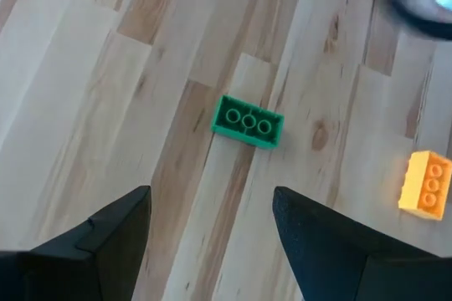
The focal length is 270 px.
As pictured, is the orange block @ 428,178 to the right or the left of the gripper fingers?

Right.

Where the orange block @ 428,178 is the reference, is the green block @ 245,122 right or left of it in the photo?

Left.

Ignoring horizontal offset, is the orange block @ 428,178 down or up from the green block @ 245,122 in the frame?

Down.

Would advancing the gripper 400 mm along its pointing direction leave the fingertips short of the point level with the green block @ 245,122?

No.

